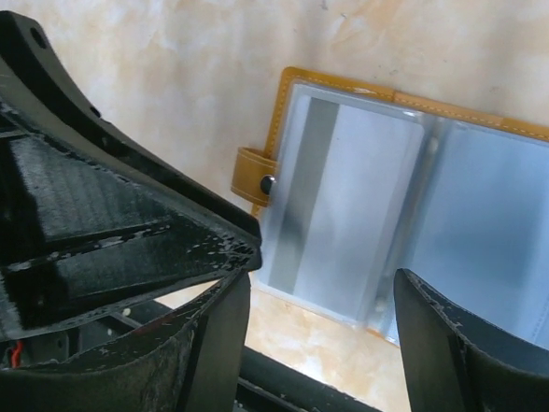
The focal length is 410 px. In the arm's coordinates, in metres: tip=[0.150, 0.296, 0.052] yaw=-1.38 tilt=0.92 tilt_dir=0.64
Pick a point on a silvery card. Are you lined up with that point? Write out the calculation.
Silvery card: pixel (338, 200)
Where the gripper would land if lowered vertically: (353, 266)
Offset right in the image ≈ -0.006 m
Offset up in the image ≈ 0.029 m
Image right, in the arm's axes = (cos(yaw), sin(yaw)) = (cos(-1.38), sin(-1.38)) = (0.190, -0.982)
Image up, in the arm's axes = (-sin(yaw), cos(yaw)) = (0.982, 0.190)
Move = offset right × image right + offset up × image up = -0.006 × (0.190, -0.982) + 0.029 × (0.982, 0.190) = (0.027, 0.011) m
New position = tip + move = (0.150, 0.296) + (0.027, 0.011) = (0.177, 0.307) m
Length of the move = √(0.027² + 0.011²) = 0.029 m
Lined up (within 0.02 m)? 0.029 ≥ 0.02, so no
